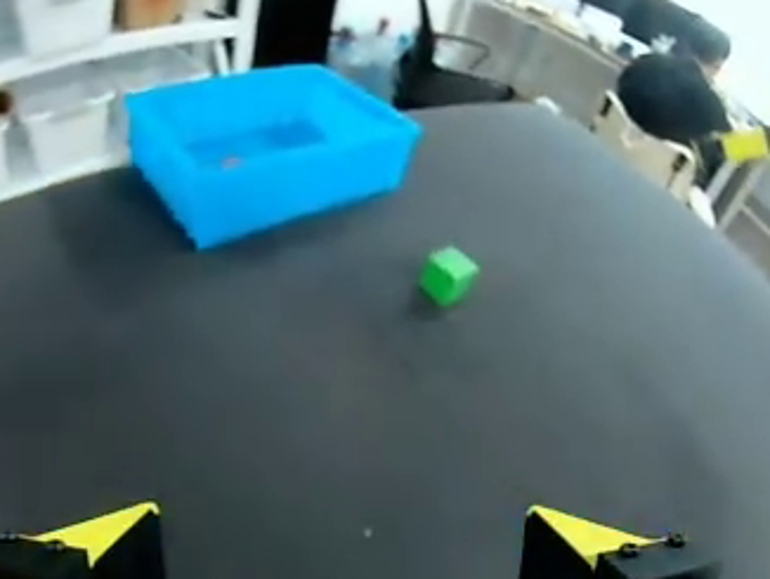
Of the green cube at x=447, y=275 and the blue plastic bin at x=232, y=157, the blue plastic bin is taller.
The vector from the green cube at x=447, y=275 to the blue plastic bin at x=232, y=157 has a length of 24.9cm.
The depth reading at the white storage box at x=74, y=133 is 126.1cm.
